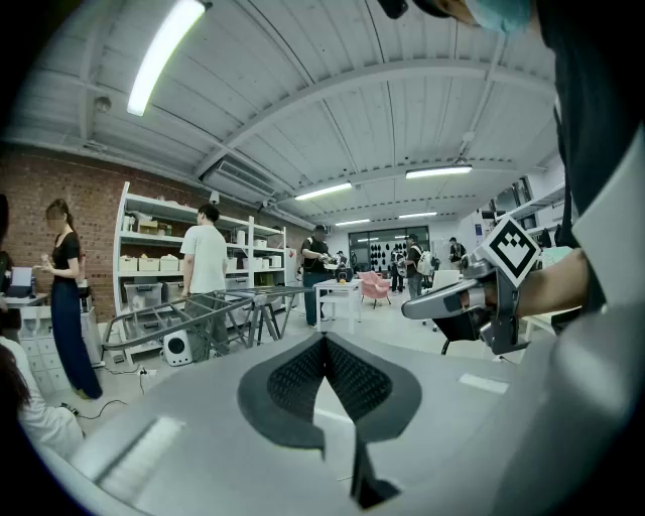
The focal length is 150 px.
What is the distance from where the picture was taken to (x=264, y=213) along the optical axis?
12.248ft

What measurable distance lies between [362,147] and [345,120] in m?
0.62

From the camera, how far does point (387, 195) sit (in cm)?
371.2

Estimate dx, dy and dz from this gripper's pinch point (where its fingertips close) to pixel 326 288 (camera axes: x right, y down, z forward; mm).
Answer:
(50, 378, 1976)

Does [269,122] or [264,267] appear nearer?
[269,122]

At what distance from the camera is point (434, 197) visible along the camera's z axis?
3.56 meters

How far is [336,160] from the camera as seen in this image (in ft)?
7.92

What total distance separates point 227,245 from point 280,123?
1907 mm

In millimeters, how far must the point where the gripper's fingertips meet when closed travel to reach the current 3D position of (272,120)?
2097

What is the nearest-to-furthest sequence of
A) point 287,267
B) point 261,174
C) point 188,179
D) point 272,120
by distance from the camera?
point 272,120 → point 188,179 → point 261,174 → point 287,267

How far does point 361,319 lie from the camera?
265.6 centimetres

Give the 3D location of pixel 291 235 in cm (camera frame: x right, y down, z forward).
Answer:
(-96.9, -73.0, 479.4)

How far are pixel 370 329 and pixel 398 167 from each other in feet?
9.63

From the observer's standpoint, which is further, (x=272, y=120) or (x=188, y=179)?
(x=188, y=179)

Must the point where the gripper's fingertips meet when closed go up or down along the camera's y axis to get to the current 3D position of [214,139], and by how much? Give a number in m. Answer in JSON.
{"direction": "up", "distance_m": 1.621}

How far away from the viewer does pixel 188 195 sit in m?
2.02

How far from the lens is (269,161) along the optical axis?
2.32m

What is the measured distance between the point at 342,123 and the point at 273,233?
100.29 inches

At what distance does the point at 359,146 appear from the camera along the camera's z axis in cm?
203.7

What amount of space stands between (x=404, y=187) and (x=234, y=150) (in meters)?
3.64

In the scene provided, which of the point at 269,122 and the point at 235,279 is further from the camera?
the point at 235,279

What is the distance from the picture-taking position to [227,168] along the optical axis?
1.99 m

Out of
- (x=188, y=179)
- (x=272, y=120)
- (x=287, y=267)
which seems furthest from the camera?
(x=287, y=267)

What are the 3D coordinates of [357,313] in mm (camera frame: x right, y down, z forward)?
(742, 1177, 3026)

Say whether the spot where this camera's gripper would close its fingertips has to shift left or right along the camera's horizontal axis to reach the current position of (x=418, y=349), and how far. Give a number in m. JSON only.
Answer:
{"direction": "right", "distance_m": 1.144}

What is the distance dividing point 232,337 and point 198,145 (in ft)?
9.66

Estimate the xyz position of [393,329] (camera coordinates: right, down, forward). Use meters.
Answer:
(1.128, 1.122, 2.130)
